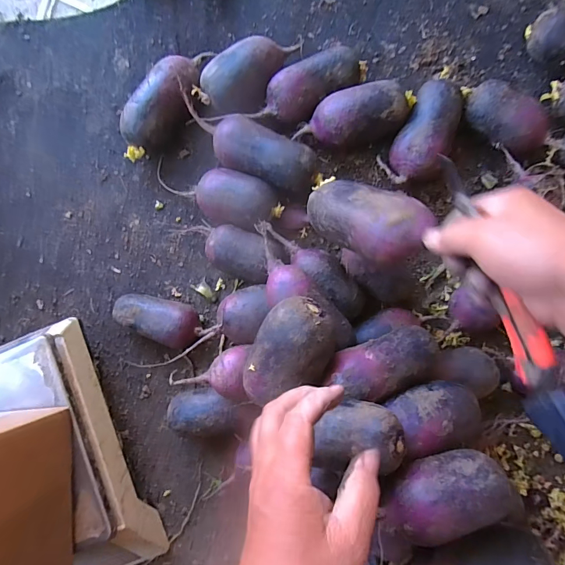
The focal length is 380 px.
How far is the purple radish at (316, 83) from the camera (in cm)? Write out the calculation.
Edge pixels: (267, 114), (355, 49)
Physical size: about 14.7 cm
Apparent size = sqrt((355 - 267)^2 + (114 - 49)^2) = 109 px
Distance = focal length * physical size / apparent size = 380 * 14.7 / 109 = 51.2 cm
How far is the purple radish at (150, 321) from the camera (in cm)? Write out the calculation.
Edge pixels: (111, 311), (197, 333)
Physical size: about 11.8 cm
Apparent size = sqrt((197 - 111)^2 + (333 - 311)^2) = 89 px
Distance = focal length * physical size / apparent size = 380 * 11.8 / 89 = 50.4 cm
